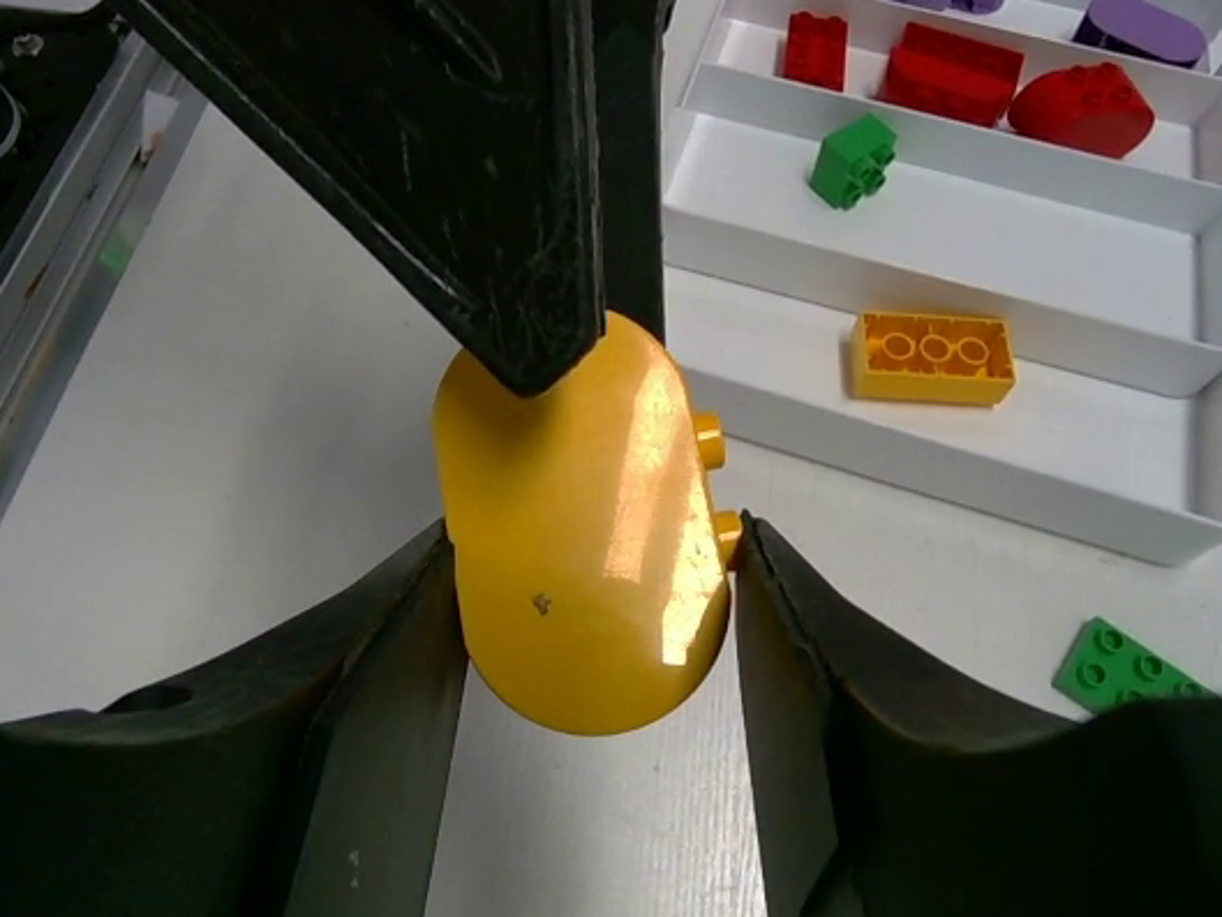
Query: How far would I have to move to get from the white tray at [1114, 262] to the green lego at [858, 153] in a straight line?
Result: 13.8 cm.
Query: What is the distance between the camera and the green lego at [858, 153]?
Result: 41.8 cm.
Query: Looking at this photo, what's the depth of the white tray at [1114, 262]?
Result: 43.4 cm.
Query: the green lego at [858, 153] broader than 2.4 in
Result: No.
